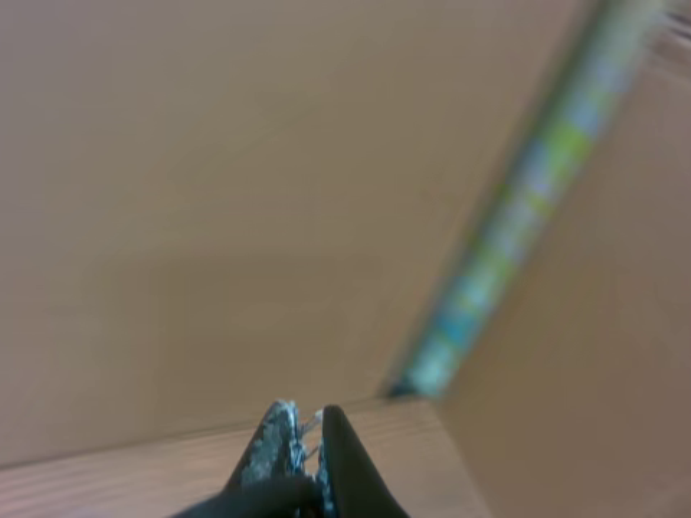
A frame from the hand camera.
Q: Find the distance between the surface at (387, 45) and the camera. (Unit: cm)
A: about 28.5 cm
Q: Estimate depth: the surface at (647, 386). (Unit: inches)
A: about 13.8 in
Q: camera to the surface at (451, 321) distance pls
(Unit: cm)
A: about 54.0 cm
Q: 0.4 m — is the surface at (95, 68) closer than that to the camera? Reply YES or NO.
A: YES
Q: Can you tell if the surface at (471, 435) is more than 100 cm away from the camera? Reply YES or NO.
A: NO
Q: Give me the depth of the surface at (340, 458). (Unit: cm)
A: about 7.0 cm
